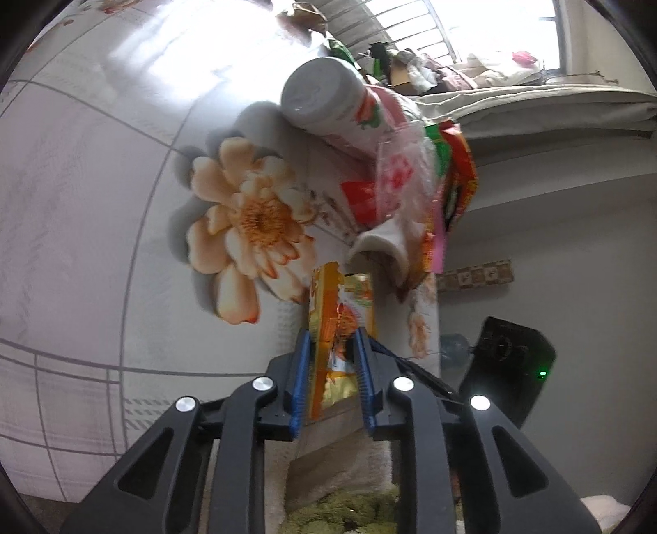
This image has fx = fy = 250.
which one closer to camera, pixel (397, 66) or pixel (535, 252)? pixel (397, 66)
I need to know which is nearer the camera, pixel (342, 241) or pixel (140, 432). pixel (140, 432)
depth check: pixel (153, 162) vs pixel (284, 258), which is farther pixel (284, 258)
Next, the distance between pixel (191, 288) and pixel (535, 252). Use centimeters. 206.9 cm
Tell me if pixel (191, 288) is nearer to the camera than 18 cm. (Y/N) Y
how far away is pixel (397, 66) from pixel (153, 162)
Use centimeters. 173.1 cm
